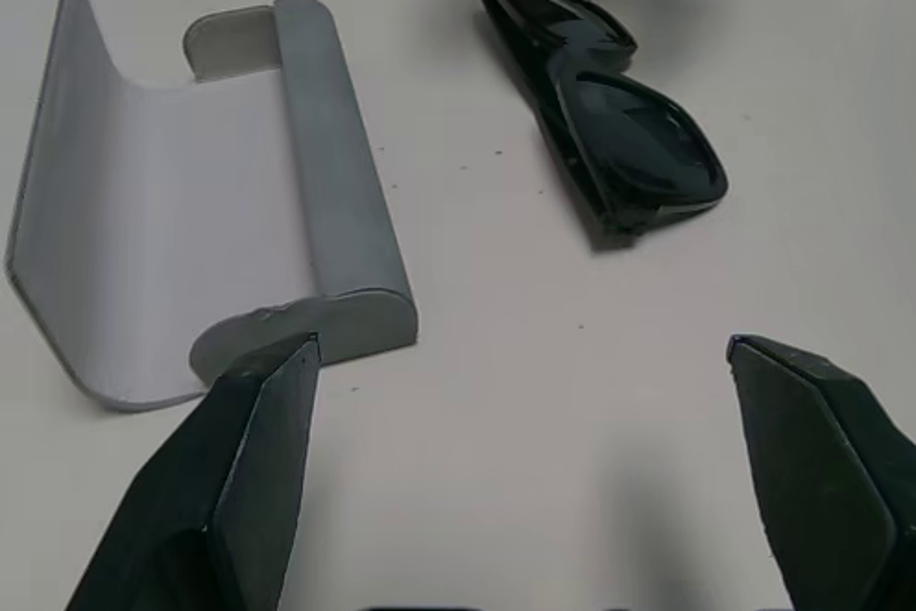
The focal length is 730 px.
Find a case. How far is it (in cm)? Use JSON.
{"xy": [196, 203], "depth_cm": 23.4}
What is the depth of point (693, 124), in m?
0.231
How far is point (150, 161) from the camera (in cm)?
25.3
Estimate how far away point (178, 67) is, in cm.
29.2
